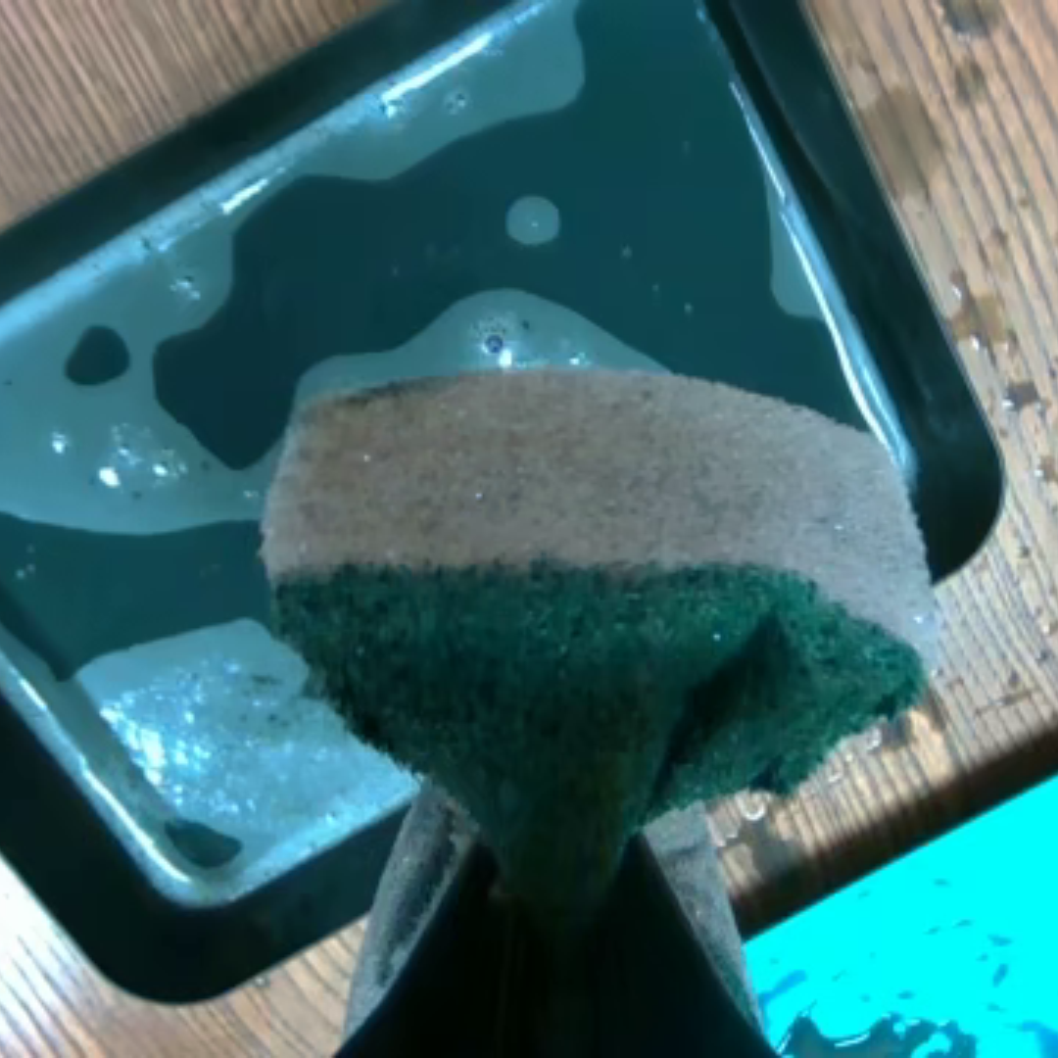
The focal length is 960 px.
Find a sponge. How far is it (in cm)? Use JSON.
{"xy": [606, 612], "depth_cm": 7.0}
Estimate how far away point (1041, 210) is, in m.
0.27
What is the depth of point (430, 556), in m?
0.07
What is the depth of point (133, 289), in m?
0.24
